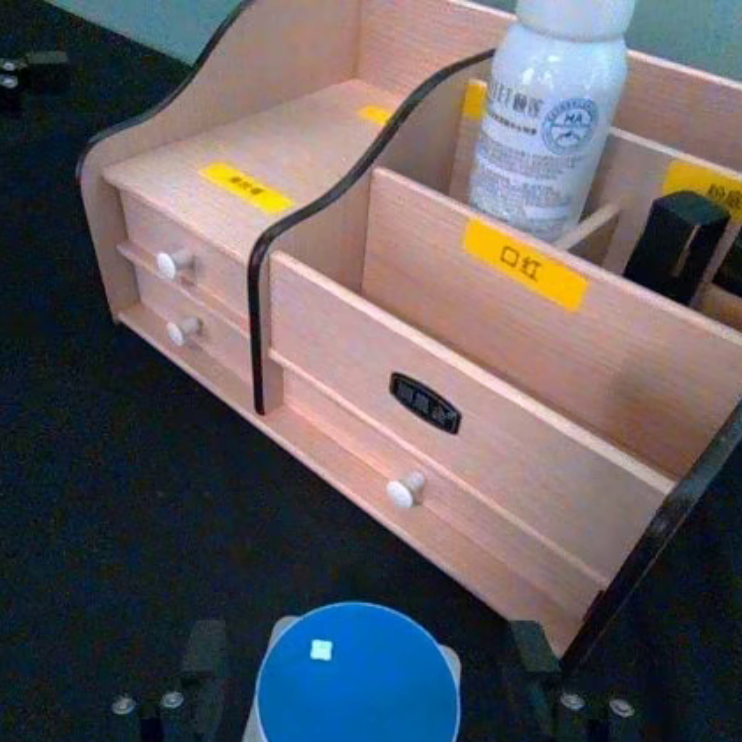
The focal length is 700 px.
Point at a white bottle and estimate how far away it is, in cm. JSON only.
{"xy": [559, 71], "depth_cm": 21.6}
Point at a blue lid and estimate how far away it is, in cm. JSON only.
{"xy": [363, 712], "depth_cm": 17.7}
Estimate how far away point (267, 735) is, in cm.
17.3
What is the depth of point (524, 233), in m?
0.247
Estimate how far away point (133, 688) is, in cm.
23.5
